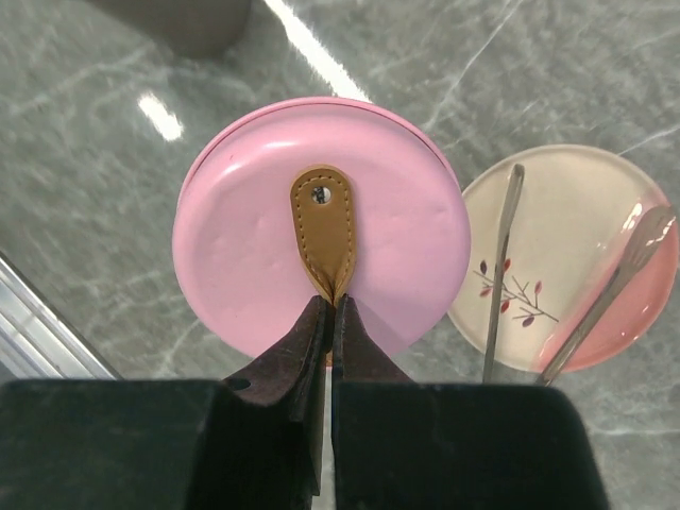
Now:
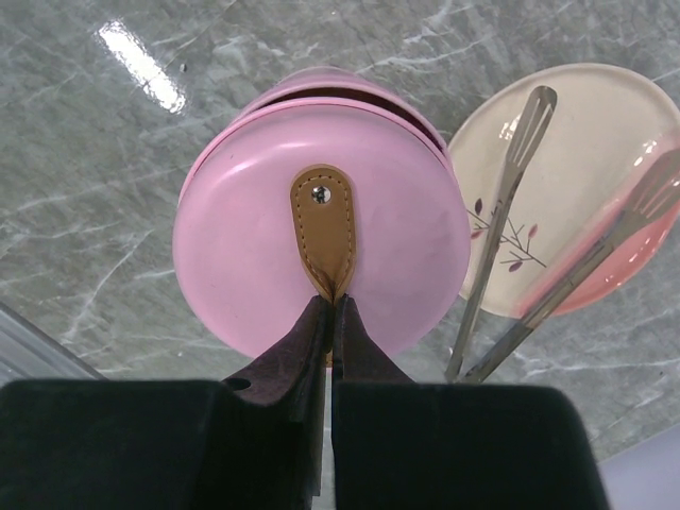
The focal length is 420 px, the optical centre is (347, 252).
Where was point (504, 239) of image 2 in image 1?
[512, 296]
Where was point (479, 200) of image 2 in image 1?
[483, 261]
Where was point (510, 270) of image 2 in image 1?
[523, 325]
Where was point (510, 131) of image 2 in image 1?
[501, 202]
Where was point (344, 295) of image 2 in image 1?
moved
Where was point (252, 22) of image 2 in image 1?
hidden
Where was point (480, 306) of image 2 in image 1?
[498, 358]
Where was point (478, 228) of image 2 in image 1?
[486, 287]
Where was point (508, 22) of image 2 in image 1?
[485, 122]
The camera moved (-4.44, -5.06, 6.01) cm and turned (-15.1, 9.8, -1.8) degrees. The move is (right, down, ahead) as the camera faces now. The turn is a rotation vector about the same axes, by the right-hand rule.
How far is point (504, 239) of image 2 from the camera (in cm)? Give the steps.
In image 1: (512, 296)
Lens distortion: small
Corrected for the turn = (512, 296) rotated by (15.1, -9.8, 1.8) degrees = (434, 189)
Parallax in x = 434 - 504 = -70 px
Pixels from centre = 434 - 347 = 87 px
Depth = (focal length · move right - pixels from centre · move ahead) / parallax = (420 · (-4.44) - 87 · 6.01) / (-70) = (-1864.8 - 522.87) / (-70) = -2387.67 / (-70) = 34.1 cm
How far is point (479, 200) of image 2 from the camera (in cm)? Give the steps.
In image 1: (483, 261)
Lens distortion: small
Corrected for the turn = (483, 261) rotated by (15.1, -9.8, 1.8) degrees = (411, 153)
Parallax in x = 411 - 479 = -68 px
Pixels from centre = 411 - 347 = 64 px
Depth = (focal length · move right - pixels from centre · move ahead) / parallax = (420 · (-4.44) - 64 · 6.01) / (-68) = (-1864.8 - 384.64) / (-68) = -2249.44 / (-68) = 33.1 cm
